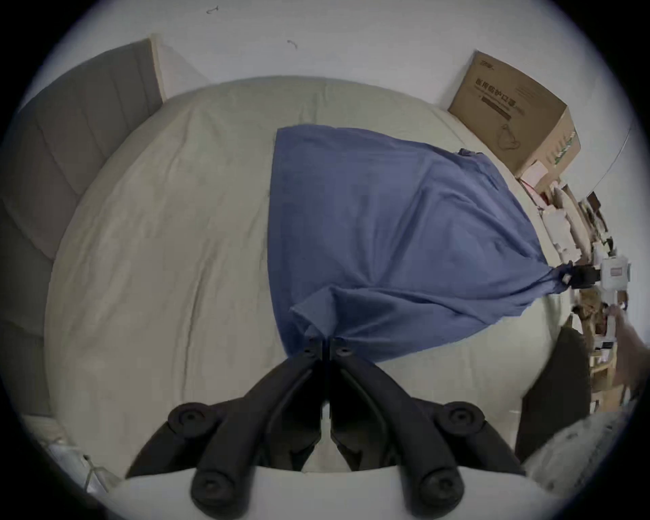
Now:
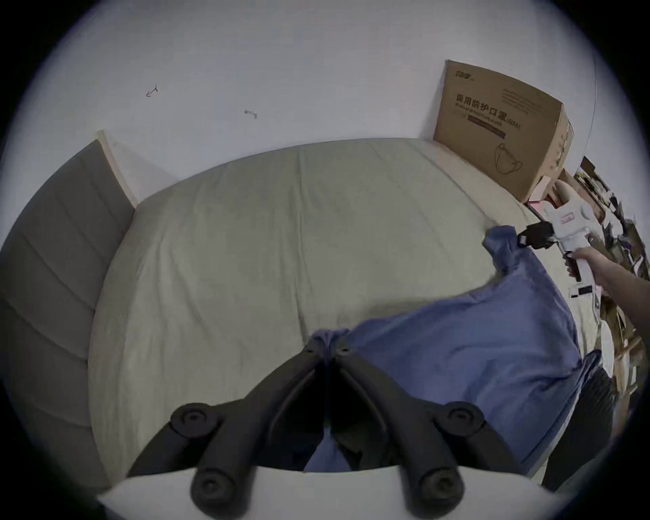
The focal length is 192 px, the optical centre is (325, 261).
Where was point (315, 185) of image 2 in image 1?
[337, 96]
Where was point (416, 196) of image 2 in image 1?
[418, 123]
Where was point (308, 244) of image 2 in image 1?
[326, 115]
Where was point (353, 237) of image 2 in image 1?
[362, 120]
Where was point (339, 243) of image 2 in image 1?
[351, 120]
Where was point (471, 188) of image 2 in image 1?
[468, 141]
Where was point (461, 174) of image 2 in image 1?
[463, 133]
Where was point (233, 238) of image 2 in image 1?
[265, 106]
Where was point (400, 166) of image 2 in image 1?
[410, 108]
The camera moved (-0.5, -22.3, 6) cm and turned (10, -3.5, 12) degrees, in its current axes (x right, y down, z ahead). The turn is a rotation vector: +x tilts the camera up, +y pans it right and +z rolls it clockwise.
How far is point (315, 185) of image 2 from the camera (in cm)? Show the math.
In image 1: (337, 96)
Lens distortion: too large to triangulate
Depth by eye ≈ 46.1 cm
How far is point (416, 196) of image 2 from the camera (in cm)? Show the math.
In image 1: (418, 123)
Lens distortion: too large to triangulate
Depth by eye ≈ 43.0 cm
